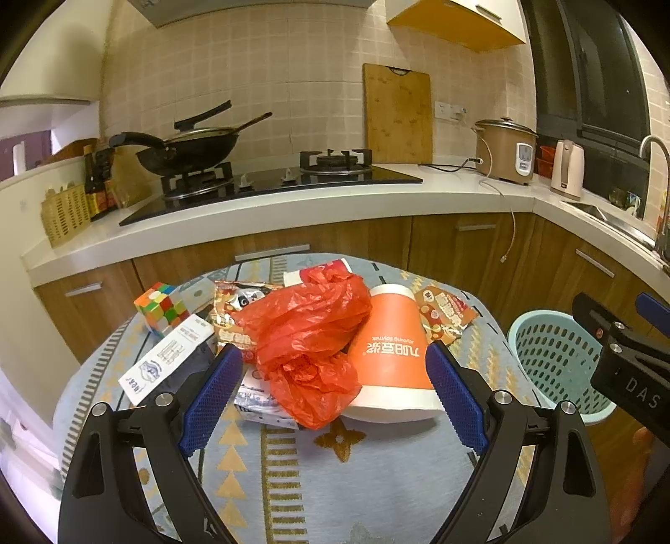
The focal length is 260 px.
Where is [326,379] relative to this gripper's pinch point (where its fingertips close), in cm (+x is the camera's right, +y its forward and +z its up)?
(-0.6, 4.0, -3.7)

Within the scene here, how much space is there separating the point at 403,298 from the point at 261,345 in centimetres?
13.0

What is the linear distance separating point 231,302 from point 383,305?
15.2 cm

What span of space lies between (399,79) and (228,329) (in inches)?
44.07

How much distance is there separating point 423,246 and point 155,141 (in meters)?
0.648

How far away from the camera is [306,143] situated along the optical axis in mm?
896

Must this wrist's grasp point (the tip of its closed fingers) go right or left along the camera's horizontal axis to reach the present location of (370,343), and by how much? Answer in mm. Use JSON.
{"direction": "right", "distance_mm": 29}

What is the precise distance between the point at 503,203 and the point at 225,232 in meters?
0.658

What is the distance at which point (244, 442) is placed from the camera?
184 millimetres

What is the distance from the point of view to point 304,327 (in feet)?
0.578

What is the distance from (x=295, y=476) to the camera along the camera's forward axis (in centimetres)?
15.9

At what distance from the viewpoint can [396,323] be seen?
210 mm

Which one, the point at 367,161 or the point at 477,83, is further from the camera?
the point at 477,83

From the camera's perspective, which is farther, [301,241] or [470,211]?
[470,211]

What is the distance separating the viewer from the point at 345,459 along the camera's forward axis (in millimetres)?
172

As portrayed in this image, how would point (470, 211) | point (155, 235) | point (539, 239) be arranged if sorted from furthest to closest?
point (539, 239), point (470, 211), point (155, 235)

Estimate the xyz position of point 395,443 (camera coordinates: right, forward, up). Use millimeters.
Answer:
(51, 180, -139)

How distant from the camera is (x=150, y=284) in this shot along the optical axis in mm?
437

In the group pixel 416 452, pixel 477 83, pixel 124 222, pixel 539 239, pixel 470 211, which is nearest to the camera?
pixel 416 452

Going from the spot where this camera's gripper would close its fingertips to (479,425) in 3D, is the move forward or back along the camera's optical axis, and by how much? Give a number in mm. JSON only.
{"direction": "back", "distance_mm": 70}

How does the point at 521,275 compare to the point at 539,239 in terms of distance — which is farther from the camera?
the point at 521,275

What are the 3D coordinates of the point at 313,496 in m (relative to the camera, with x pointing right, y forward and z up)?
(-0.016, 0.144, -0.167)

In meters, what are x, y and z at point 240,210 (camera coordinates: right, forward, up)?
(-0.161, 0.410, 0.115)

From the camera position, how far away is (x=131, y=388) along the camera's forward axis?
18.2cm

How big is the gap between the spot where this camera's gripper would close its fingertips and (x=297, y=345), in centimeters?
5.0

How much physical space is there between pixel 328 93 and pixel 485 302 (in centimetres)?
95.5

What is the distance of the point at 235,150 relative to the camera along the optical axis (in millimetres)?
835
